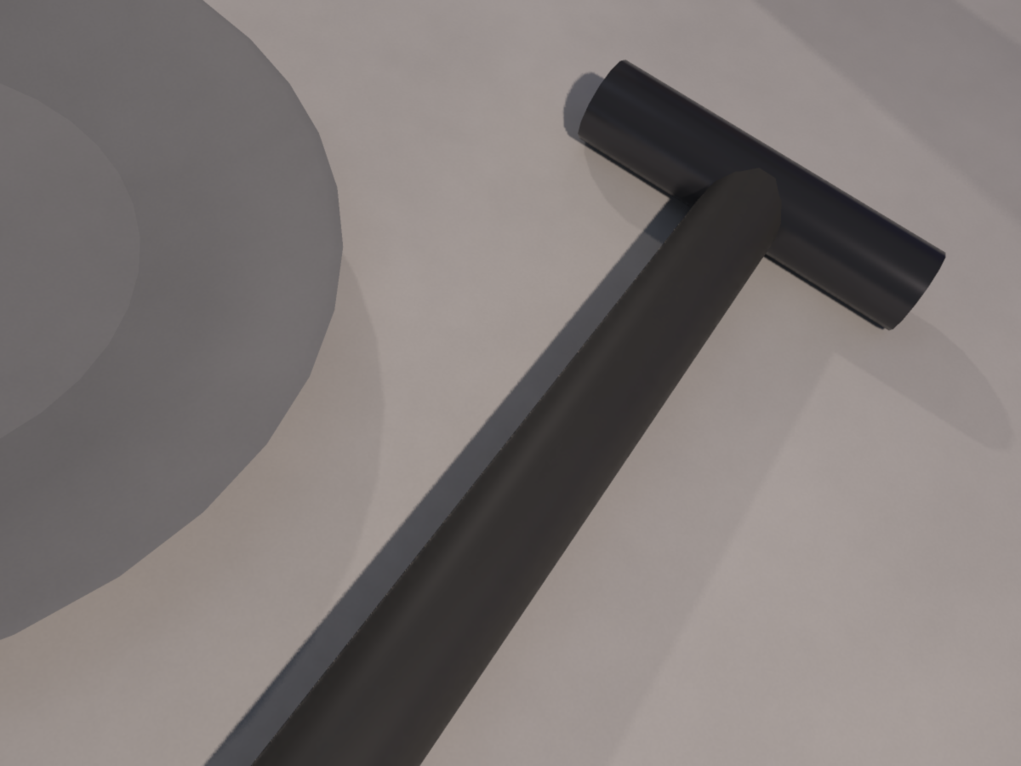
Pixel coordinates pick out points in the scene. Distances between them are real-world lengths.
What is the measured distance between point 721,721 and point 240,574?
0.109 meters

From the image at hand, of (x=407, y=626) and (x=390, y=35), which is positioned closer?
(x=407, y=626)

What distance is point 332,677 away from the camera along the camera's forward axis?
18.6cm

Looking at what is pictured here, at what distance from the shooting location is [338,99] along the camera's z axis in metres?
0.302

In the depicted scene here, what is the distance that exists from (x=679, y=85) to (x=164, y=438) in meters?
0.218

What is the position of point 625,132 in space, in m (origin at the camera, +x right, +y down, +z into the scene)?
(0.034, -0.074, 0.298)

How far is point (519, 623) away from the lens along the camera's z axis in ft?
0.732

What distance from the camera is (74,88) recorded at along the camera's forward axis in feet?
0.889

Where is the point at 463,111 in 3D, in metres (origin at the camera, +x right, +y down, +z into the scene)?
(-0.015, -0.084, 0.312)

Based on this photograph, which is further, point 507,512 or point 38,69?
point 38,69

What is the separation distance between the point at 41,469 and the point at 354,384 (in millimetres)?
73

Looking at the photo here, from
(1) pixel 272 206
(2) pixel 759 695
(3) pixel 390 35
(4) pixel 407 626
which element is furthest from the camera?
(3) pixel 390 35

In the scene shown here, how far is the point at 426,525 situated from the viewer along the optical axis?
0.758 ft

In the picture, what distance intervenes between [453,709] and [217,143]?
0.518ft

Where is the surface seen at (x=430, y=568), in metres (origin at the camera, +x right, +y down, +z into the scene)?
(-0.016, 0.037, 0.200)

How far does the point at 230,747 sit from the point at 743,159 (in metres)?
0.205

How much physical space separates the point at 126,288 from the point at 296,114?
0.064m

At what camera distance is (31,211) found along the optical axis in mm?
249

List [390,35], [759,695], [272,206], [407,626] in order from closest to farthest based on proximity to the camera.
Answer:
[407,626], [759,695], [272,206], [390,35]

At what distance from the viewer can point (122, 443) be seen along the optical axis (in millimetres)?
212

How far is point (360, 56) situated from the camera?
0.315m

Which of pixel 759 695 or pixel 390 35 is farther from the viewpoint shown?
pixel 390 35

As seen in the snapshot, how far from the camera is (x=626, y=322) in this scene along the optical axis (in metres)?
0.247
